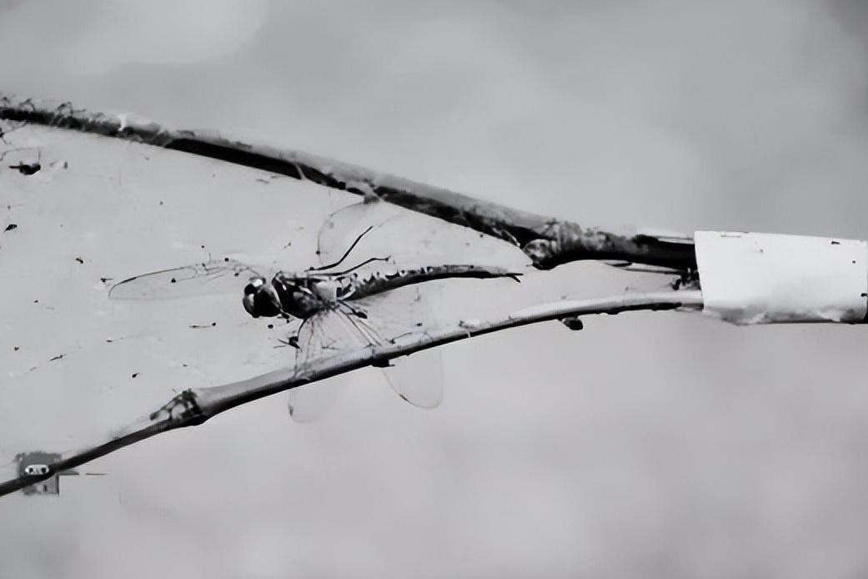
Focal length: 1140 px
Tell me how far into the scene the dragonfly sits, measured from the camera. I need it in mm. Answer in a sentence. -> That's 265 mm.
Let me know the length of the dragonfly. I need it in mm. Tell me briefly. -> About 94 mm.
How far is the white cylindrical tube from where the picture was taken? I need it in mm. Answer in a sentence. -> The camera is 272 mm from the white cylindrical tube.
